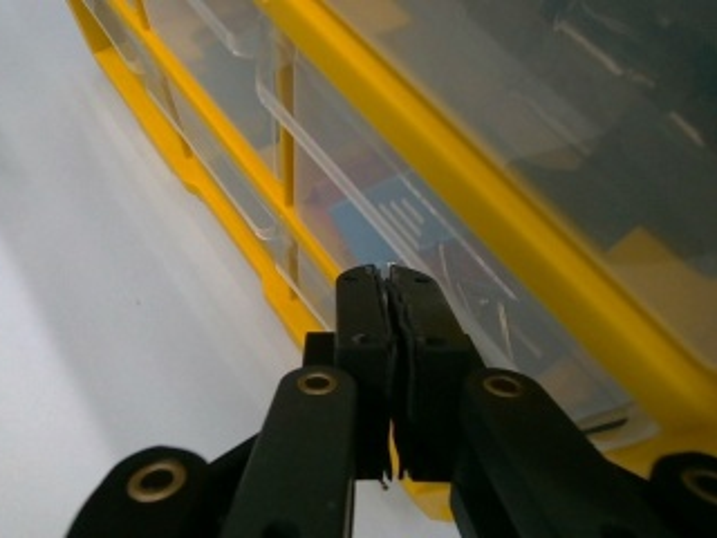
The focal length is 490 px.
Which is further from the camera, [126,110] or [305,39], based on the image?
[126,110]

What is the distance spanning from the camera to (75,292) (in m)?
0.292

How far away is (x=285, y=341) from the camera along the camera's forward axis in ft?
0.951

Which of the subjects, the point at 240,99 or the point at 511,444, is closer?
the point at 511,444

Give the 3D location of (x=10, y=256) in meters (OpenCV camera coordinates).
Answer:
(-0.223, -0.008, 0.299)

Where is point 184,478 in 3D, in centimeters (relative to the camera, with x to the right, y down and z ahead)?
(-2.0, 2.5, 5.6)

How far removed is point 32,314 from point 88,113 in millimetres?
161

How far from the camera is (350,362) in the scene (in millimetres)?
80

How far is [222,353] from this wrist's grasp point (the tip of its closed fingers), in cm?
19.5

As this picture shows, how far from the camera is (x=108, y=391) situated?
10.57 inches

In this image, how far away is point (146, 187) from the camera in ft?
1.081

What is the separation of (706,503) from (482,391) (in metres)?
0.027

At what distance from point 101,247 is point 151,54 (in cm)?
13.4

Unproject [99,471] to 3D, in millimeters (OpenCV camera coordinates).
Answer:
(-137, 108, 250)

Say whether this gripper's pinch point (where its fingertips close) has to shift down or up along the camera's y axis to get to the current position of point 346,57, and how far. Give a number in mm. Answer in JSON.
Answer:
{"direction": "up", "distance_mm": 50}

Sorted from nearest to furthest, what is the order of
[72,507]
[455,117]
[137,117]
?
[455,117], [72,507], [137,117]

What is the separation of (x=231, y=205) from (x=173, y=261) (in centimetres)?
5.6

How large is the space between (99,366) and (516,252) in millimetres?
267

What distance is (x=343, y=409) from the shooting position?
6.7 cm

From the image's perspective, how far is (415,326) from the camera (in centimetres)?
8.5

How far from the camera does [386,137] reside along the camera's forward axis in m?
0.101

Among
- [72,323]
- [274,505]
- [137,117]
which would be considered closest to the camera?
[274,505]

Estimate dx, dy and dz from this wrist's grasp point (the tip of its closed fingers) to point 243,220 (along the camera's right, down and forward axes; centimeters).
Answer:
(-7.2, -3.5, 17.6)

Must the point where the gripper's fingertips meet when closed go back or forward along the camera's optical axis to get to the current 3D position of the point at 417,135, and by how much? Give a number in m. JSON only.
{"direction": "back", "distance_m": 0.020}

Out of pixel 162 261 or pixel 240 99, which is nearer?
pixel 240 99

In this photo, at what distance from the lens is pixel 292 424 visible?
63mm

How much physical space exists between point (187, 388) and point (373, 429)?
22.1cm
